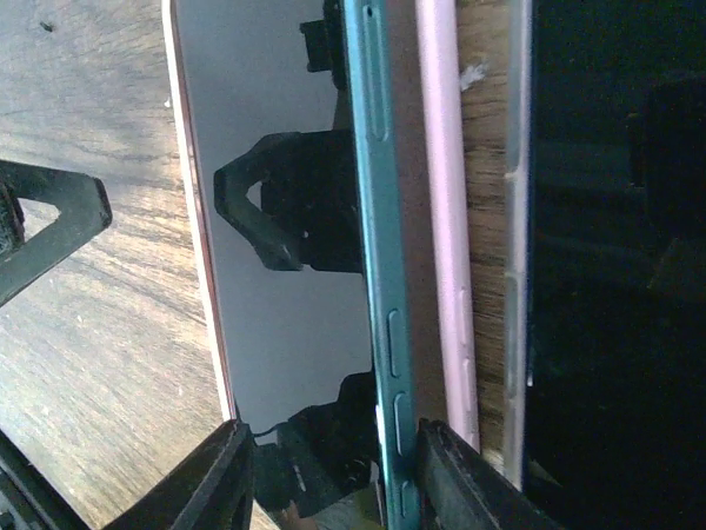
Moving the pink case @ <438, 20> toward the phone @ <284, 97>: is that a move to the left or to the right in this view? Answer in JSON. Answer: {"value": "left"}
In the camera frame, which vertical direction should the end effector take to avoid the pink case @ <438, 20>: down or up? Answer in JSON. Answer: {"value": "down"}
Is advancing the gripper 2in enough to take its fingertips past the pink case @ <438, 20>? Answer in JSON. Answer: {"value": true}
